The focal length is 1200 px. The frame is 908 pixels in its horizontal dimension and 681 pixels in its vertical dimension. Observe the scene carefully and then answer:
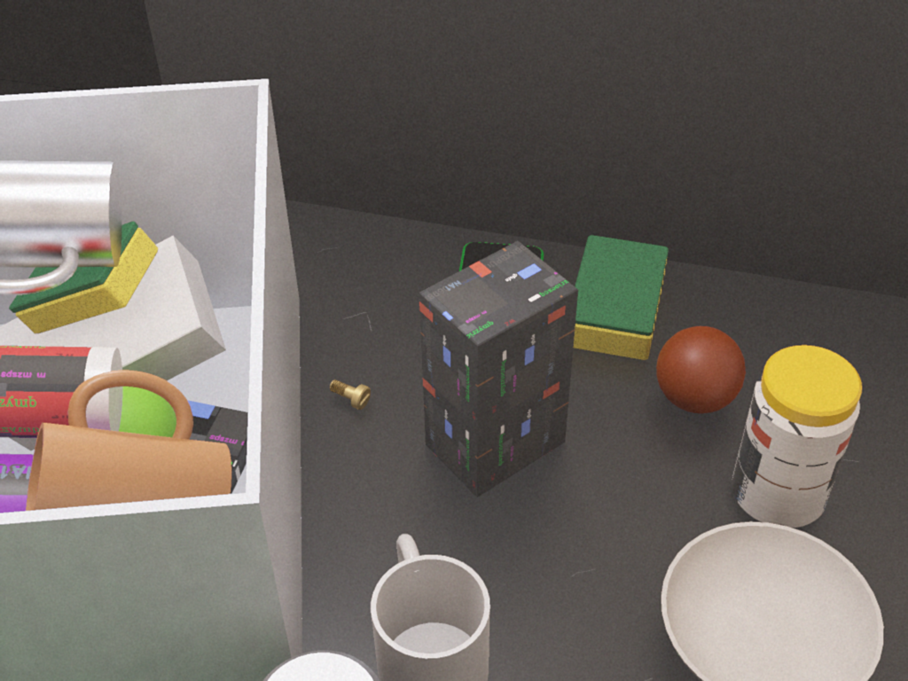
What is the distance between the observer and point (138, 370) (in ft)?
2.858

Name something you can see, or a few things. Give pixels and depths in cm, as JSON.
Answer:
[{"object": "sponge", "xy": [89, 287], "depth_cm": 84.2}, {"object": "bowl", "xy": [770, 607], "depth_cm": 80.1}]

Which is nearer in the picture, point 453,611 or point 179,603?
point 179,603

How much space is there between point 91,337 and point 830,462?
0.531 meters

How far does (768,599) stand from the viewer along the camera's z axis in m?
0.805

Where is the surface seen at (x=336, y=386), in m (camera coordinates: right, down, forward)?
(-0.092, 0.036, 0.933)

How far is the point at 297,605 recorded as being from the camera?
77.6 centimetres

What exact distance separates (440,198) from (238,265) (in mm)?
454

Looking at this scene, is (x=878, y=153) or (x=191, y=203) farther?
(x=878, y=153)

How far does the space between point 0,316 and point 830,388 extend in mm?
659

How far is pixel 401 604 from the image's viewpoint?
76.7 cm

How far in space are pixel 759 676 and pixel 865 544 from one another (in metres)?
0.139

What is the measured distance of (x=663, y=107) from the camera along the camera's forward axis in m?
1.229

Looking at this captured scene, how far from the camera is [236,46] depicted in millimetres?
1311

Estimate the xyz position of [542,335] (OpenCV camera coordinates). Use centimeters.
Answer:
(5.9, -0.3, 79.9)

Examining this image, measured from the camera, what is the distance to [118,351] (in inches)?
30.80

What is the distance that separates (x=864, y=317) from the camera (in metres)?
0.999

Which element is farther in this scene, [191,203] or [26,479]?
[191,203]
